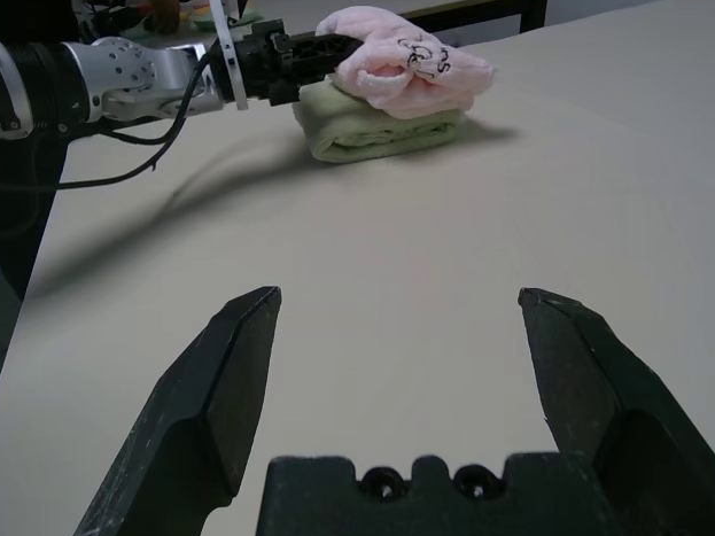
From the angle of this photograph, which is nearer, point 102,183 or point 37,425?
point 37,425

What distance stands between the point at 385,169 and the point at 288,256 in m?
0.16

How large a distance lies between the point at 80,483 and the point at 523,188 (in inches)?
15.19

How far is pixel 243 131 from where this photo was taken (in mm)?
569

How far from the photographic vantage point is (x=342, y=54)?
426 millimetres

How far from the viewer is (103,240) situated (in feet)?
1.32

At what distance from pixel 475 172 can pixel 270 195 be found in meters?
0.20

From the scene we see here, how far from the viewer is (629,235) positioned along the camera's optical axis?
343 mm

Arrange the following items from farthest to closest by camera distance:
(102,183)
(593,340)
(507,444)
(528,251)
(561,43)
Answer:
(561,43), (102,183), (528,251), (507,444), (593,340)

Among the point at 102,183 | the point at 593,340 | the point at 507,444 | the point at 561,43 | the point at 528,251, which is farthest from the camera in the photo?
the point at 561,43

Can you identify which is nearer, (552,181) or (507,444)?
(507,444)

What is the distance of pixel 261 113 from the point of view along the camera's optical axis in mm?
617

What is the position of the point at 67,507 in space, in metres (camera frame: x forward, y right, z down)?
(0.216, -0.141, 0.116)

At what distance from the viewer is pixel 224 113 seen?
632 millimetres

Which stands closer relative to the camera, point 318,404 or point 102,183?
point 318,404

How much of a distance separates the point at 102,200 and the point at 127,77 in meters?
0.15

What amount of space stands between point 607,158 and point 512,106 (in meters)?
0.17

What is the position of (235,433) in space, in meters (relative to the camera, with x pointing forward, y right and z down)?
(0.092, -0.025, 0.034)

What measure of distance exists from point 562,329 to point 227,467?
77 millimetres

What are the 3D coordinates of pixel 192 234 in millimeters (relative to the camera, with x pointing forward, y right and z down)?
(394, -145, -29)

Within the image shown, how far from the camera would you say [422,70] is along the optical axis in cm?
42.6

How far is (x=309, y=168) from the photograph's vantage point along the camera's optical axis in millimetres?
475

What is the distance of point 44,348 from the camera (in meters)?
0.30
